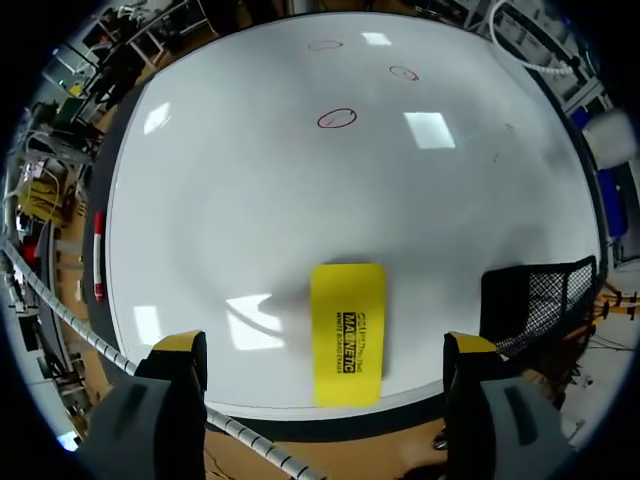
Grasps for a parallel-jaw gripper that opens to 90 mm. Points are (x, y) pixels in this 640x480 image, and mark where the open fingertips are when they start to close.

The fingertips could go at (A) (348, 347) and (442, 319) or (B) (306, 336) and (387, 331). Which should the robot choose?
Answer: B

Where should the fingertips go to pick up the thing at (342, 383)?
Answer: [[300, 334], [392, 333]]

